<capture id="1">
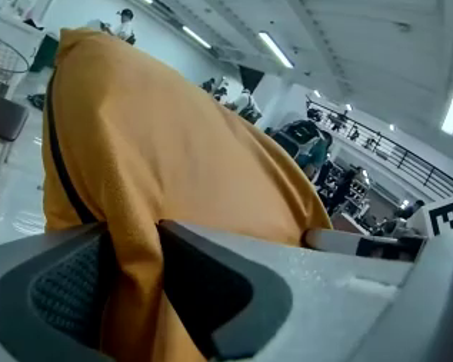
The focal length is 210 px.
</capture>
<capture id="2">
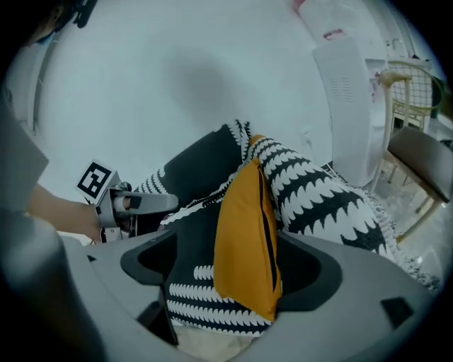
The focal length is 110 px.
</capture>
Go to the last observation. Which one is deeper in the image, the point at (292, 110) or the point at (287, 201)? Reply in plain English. Between the point at (287, 201) and the point at (292, 110), the one lying at greater depth is the point at (292, 110).
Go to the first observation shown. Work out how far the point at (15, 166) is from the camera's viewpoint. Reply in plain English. From the lens, the point at (15, 166) is about 954 mm away.
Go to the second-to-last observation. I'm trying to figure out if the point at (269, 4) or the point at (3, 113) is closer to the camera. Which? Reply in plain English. The nearer to the camera, of the point at (269, 4) and the point at (3, 113), is the point at (3, 113).
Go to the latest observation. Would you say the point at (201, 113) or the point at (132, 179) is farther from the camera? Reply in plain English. Out of the point at (201, 113) and the point at (132, 179), the one further from the camera is the point at (132, 179).
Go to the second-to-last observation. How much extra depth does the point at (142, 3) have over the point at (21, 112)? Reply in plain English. Taking the point at (21, 112) as the reference, the point at (142, 3) is farther away by 2885 mm.
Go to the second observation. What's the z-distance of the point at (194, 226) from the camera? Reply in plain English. From where the picture was taken, the point at (194, 226) is about 484 mm away.
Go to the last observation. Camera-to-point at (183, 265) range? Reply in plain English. The estimated depth of the point at (183, 265) from the camera is 335 mm.
